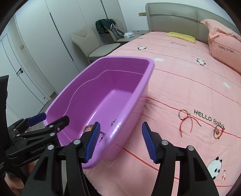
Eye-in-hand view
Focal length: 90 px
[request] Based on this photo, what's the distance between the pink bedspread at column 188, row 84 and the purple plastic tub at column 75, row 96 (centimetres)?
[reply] 55.1
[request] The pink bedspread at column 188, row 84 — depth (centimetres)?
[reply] 40.0
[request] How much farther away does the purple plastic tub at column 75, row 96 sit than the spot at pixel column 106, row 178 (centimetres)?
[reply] 8.9
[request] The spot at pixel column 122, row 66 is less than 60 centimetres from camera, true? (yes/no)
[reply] Yes
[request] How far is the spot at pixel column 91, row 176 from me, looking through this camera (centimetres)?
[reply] 25.0
